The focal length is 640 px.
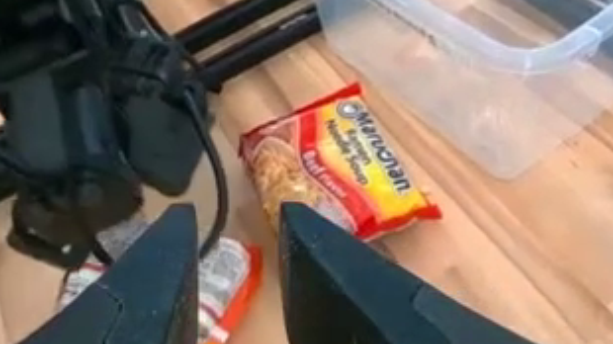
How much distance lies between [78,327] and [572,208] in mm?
470

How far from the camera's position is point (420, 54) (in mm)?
459

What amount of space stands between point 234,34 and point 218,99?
0.268 ft

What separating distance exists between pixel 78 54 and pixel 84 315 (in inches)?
10.55

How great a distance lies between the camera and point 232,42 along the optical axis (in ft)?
2.06

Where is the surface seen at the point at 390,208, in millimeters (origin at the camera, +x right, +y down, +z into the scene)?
(55, 24, 465)

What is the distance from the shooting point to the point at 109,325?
2.50 inches

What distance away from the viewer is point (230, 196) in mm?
531

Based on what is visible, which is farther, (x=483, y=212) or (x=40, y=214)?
(x=483, y=212)

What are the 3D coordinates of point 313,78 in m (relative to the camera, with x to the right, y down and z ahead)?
(0.005, -0.086, 0.593)

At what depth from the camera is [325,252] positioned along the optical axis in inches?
3.54

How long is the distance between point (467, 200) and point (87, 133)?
0.30 meters

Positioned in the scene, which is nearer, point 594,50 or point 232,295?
point 594,50

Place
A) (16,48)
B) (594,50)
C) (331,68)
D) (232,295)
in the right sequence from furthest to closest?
(331,68) → (232,295) → (594,50) → (16,48)

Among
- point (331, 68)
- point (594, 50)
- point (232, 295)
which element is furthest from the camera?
point (331, 68)

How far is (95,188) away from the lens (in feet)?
0.99

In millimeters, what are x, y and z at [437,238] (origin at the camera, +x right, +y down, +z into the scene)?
(90, 46, 489)

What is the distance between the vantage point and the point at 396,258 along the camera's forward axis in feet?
1.58

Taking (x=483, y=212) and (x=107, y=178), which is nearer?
(x=107, y=178)

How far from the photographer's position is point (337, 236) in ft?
0.31

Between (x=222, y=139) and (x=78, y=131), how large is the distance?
0.27 meters

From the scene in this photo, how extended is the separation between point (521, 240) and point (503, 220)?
18 millimetres

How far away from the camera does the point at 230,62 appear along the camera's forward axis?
0.60m
